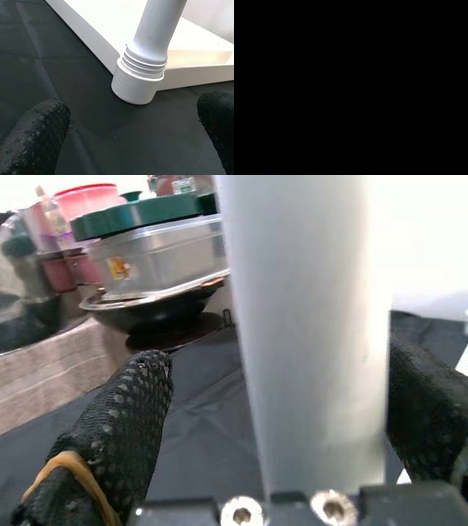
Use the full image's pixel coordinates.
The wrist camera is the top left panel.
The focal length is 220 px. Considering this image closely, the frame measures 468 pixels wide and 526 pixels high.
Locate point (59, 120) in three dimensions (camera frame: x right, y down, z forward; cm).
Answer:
(-2.2, 1.3, 8.6)

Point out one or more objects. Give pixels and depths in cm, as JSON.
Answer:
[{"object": "socket", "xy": [138, 82], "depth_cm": 21.8}]

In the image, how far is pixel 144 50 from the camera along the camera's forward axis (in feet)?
0.703

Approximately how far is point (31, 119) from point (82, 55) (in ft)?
0.748

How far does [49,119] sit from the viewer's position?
7.8cm

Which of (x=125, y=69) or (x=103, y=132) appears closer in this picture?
(x=103, y=132)

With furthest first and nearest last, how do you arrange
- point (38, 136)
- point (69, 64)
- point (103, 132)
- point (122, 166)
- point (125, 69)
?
point (69, 64) → point (125, 69) → point (103, 132) → point (122, 166) → point (38, 136)

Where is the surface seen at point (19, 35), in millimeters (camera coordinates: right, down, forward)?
(-129, -69, 287)

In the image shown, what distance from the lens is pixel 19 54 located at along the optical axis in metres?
0.246

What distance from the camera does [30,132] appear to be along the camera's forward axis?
67 mm

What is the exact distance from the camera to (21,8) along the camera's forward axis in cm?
39.1

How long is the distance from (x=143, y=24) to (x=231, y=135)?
156 millimetres

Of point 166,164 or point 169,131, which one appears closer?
point 166,164

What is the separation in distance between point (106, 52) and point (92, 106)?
99mm

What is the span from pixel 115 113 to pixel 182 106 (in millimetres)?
92

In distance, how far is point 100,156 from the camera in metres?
0.155

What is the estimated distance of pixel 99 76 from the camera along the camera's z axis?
25.6cm

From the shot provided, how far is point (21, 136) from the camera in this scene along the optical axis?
0.065 meters
